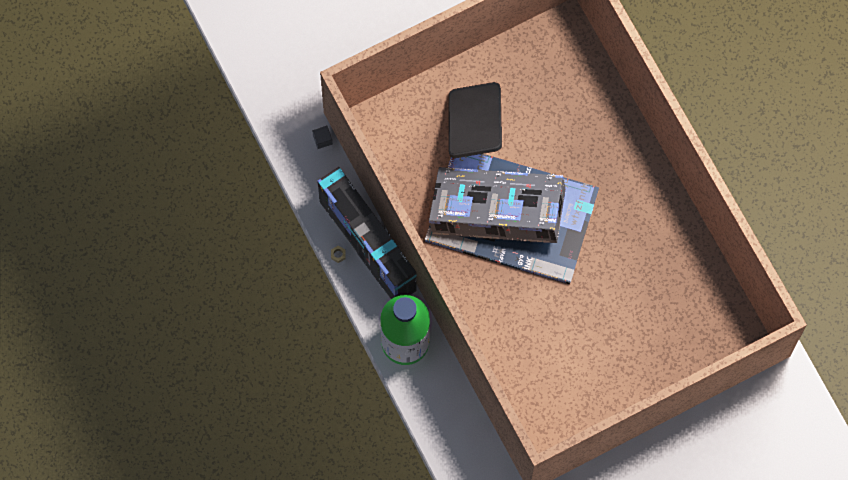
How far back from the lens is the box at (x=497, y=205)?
398 centimeters.
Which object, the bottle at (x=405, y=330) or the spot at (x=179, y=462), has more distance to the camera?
The spot at (x=179, y=462).
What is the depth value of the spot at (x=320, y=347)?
491 centimeters.
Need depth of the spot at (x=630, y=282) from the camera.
402 centimeters.
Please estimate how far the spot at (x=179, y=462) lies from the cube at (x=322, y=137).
99 centimeters.
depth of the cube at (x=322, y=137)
405 centimeters.
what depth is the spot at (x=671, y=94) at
391 centimeters.
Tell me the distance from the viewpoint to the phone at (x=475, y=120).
402 centimeters.
